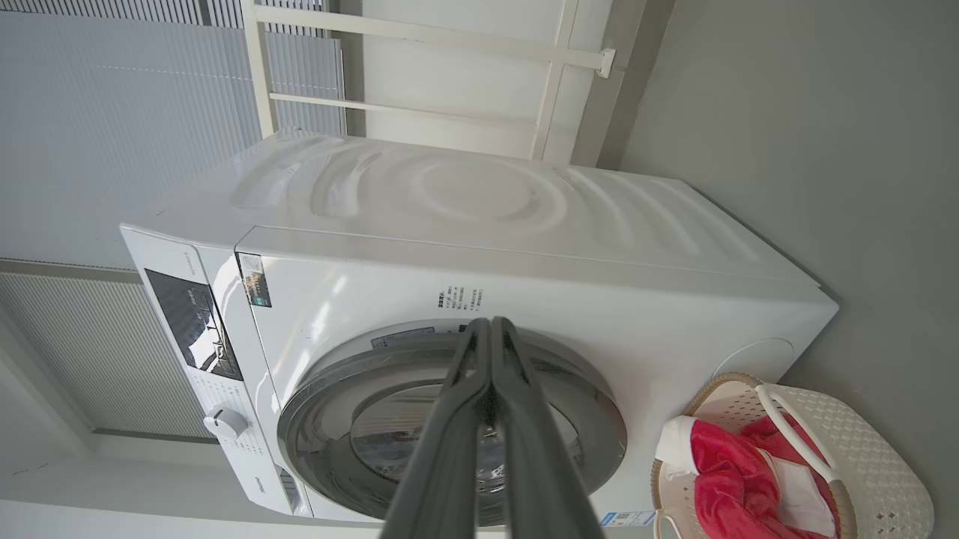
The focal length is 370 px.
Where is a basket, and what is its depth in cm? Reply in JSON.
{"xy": [867, 498], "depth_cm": 30.5}
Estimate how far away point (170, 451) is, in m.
1.946
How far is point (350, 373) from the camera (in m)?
0.406
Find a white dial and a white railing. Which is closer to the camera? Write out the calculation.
White dial: pixel (225, 421), depth ≈ 52.5 cm
White railing: pixel (554, 53), depth ≈ 105.8 cm
Comparison: 52.5 < 105.8
Answer: white dial
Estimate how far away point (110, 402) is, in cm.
182.6
